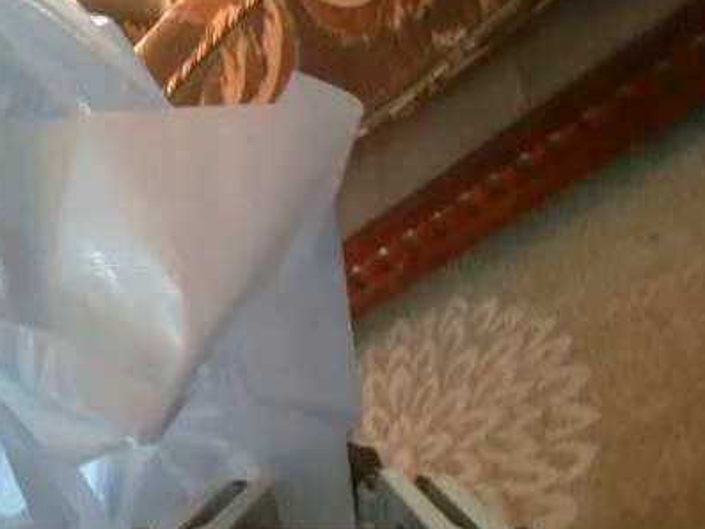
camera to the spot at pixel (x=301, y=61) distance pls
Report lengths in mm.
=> Roughly 627 mm.
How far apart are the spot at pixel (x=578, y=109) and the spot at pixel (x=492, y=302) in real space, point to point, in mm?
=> Roughly 213 mm.
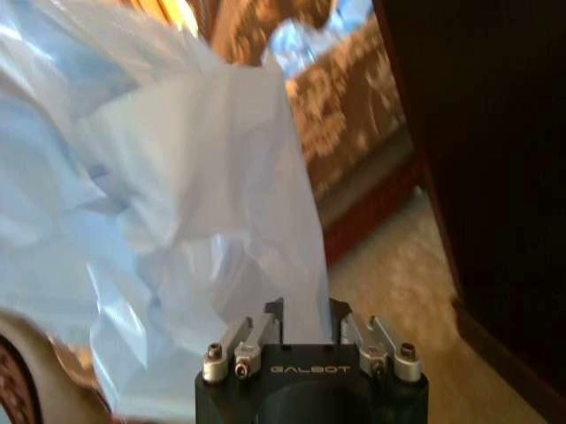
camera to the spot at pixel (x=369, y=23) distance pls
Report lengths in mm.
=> Roughly 771 mm.
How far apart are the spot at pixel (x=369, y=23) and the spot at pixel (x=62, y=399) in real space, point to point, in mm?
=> Roughly 1120 mm.
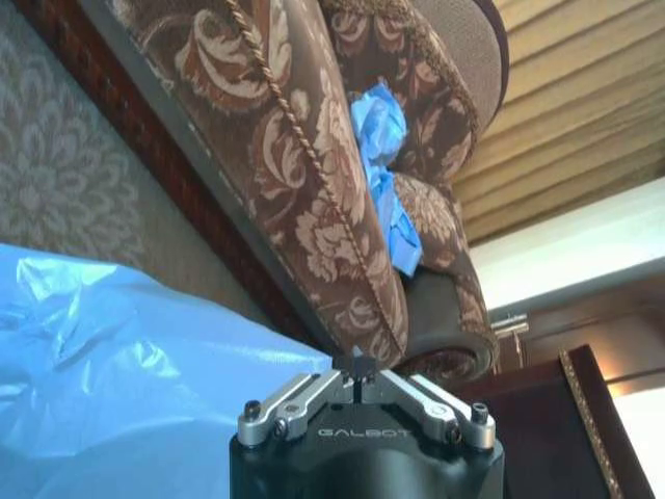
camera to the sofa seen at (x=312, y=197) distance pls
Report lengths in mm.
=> Roughly 707 mm.
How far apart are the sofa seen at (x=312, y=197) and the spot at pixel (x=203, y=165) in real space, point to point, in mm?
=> Roughly 246 mm.
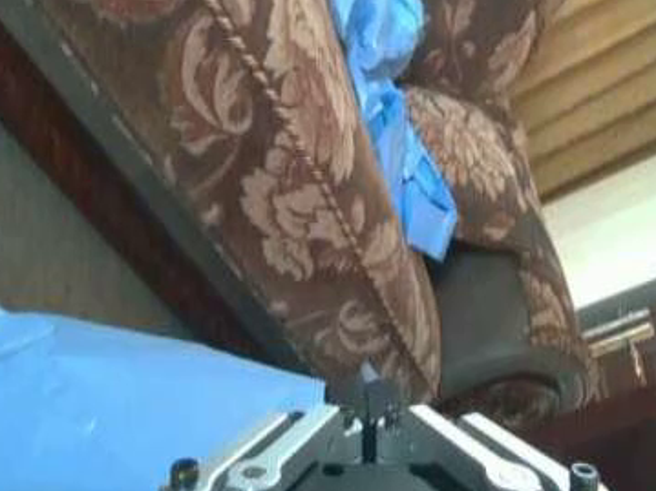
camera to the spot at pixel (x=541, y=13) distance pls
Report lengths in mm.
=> Roughly 1573 mm.
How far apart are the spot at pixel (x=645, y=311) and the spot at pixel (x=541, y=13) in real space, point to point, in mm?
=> Roughly 1164 mm.
